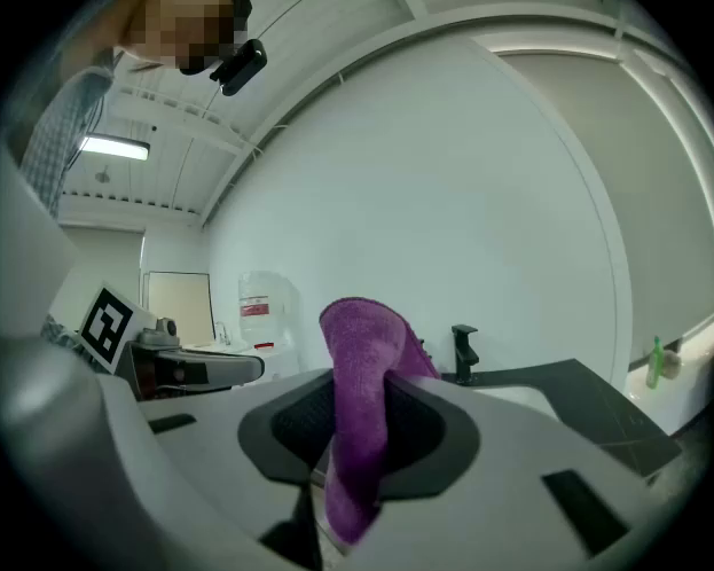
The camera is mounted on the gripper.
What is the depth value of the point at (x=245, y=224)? 1.48 m
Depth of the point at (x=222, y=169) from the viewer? 1.54 m
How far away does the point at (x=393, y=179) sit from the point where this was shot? 0.68 m
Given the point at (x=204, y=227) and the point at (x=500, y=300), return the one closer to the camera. The point at (x=500, y=300)
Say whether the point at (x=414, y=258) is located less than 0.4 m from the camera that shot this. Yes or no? No
